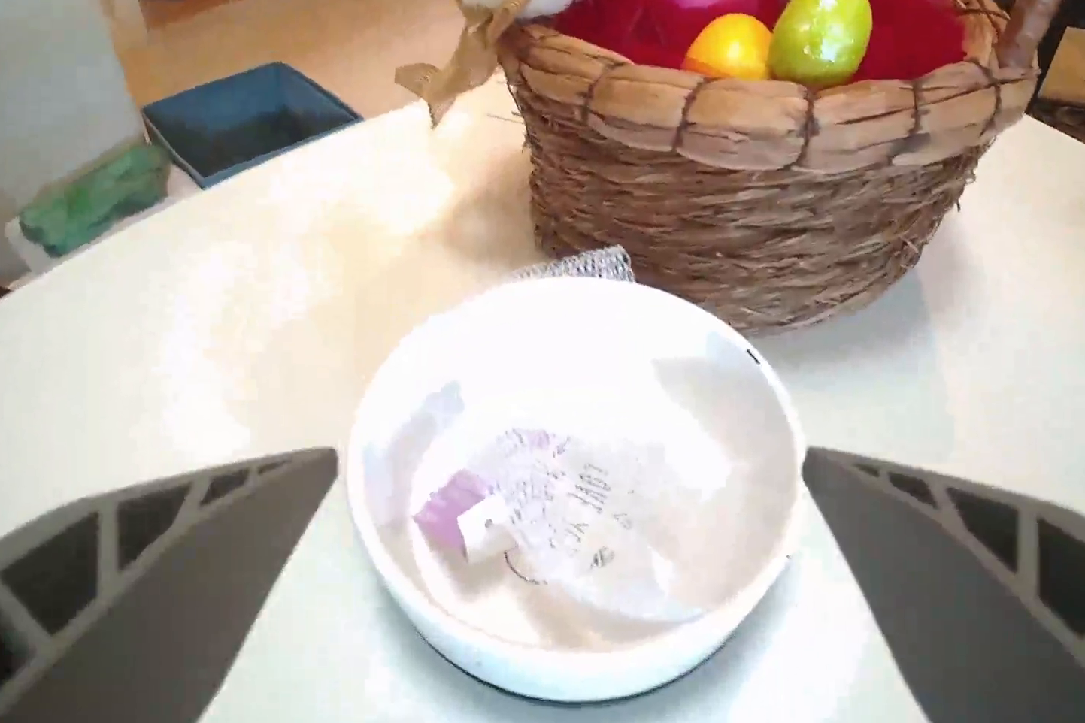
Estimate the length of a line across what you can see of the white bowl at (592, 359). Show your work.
True size ≈ 13.4 cm
Edge pixels: (381, 579), (783, 389)
Size in pixels = √((783 − 381)² + (579 − 389)²) = 445 px
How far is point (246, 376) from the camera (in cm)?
30.2
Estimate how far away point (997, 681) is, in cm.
6.8
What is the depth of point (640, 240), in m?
0.30
